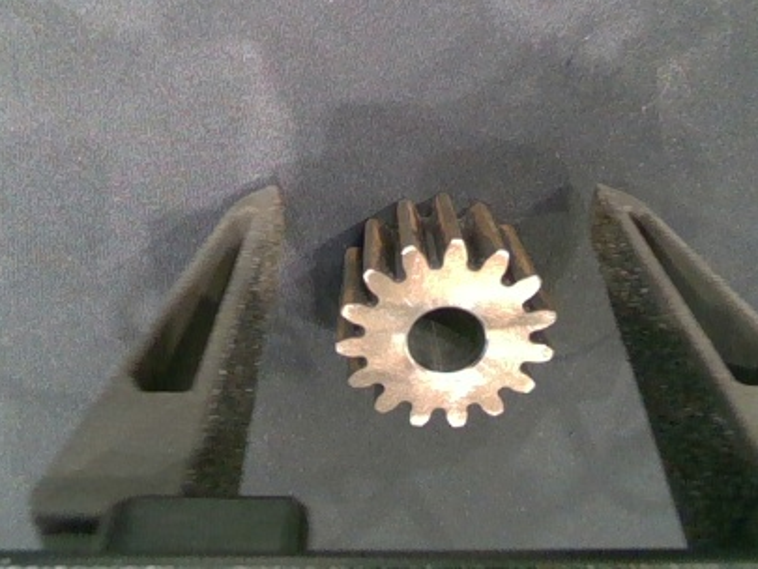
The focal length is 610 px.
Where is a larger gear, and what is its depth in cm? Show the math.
Location: (438, 270)
Opposite edges: (341, 305), (554, 317)
Span in the image = √((554 - 341)² + (317 - 305)²) = 213 px
Real span ≈ 4.0 cm
Distance from the camera = focal length × real span / span in the image = 610 × 4.0 / 213 = 11.5 cm
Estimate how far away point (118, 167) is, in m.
0.130
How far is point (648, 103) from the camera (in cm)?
12.6
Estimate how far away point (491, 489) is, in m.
0.166
